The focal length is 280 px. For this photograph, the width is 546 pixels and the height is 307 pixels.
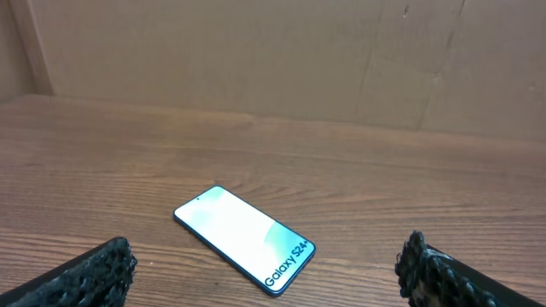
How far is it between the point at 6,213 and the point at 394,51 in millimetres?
651

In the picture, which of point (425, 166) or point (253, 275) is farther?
point (425, 166)

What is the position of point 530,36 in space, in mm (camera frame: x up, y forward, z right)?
(221, 529, 486)

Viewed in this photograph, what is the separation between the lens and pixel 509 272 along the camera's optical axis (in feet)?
0.994

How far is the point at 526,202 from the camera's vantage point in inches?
16.54

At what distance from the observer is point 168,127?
0.538 metres

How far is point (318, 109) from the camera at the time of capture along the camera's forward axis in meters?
0.617

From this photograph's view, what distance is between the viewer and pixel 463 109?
603 mm

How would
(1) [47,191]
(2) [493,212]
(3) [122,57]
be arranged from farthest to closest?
(3) [122,57]
(2) [493,212]
(1) [47,191]

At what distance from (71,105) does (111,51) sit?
14.4cm

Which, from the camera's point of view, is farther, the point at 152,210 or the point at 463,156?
the point at 463,156

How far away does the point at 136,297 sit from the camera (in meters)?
0.246

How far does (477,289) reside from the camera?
6.3 centimetres

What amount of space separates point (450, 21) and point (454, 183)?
1.008ft

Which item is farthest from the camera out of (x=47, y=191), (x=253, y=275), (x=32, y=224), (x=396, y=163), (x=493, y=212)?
(x=396, y=163)

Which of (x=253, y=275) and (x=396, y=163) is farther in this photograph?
(x=396, y=163)

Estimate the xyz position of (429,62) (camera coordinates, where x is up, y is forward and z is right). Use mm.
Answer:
(182, 560, 312)

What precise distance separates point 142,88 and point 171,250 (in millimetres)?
440

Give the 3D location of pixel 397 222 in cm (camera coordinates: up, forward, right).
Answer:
(-8.7, 35.8, 15.9)

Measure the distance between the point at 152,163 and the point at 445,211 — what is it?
425mm

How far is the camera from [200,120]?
1.879ft

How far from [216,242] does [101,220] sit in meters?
0.140

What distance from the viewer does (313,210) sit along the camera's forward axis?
0.365m
